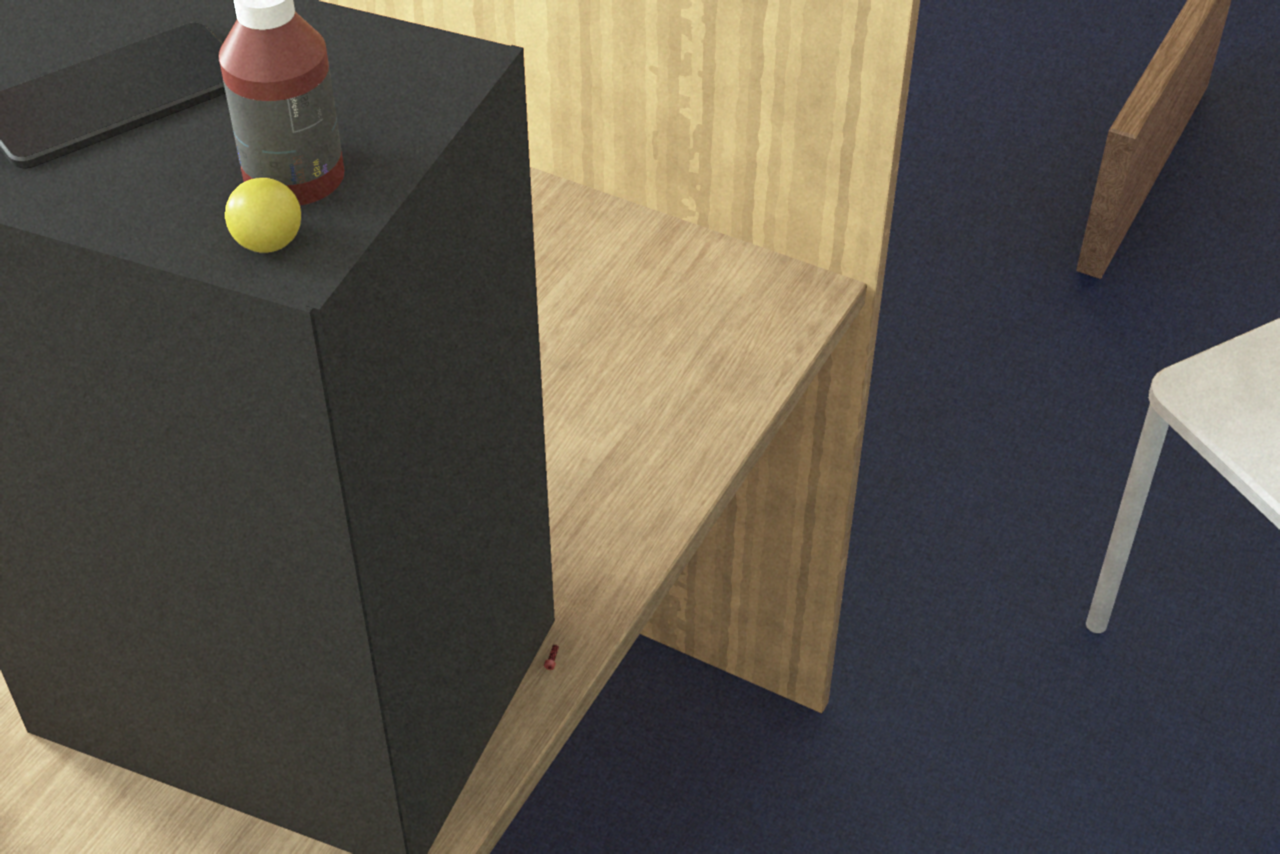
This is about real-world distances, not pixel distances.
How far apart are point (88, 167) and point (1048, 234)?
2.252m

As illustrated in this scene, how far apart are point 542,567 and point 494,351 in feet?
0.957

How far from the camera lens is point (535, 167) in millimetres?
1954

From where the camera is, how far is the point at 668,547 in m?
1.582

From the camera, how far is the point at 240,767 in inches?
52.87

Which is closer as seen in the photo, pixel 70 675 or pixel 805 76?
pixel 70 675

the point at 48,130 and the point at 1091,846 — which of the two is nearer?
the point at 48,130

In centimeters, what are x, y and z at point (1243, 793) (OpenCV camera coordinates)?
(76.5, 46.4, 227.6)

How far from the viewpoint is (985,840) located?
222.9 centimetres

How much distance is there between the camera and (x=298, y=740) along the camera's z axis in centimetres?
127.8

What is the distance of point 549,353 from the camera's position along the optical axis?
5.752 ft

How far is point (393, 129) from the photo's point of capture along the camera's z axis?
41.46 inches

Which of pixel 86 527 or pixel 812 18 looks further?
pixel 812 18

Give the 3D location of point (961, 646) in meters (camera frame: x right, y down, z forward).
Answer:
(0.436, 0.298, 2.436)

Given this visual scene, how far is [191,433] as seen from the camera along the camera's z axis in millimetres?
1063

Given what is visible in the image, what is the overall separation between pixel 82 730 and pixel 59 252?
544 millimetres

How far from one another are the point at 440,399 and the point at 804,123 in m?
0.710
